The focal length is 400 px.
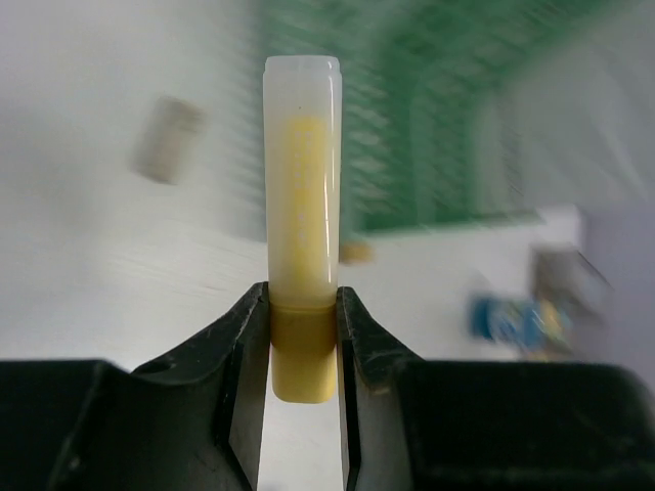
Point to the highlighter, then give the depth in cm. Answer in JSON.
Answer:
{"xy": [302, 185], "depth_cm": 12.5}

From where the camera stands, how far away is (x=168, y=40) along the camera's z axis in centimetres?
29.8

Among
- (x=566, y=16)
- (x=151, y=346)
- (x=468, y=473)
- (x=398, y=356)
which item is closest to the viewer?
(x=468, y=473)

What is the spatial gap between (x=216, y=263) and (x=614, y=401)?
0.299m

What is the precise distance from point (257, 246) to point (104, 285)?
123 millimetres

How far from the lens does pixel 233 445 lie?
0.253 ft

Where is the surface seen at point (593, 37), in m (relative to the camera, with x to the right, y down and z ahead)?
(0.218, -0.169, 0.317)

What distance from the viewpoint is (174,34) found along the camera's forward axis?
11.86 inches

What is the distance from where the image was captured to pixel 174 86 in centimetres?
29.9

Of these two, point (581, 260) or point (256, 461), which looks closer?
point (256, 461)

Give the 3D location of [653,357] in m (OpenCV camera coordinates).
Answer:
(0.627, 0.203, 0.747)

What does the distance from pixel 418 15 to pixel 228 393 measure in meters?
0.371

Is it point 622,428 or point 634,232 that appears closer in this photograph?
point 622,428

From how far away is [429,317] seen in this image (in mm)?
521

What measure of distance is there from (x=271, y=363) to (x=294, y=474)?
10.42 inches

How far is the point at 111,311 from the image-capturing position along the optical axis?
0.257 m

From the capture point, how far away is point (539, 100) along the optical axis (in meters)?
0.350

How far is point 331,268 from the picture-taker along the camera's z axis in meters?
0.130
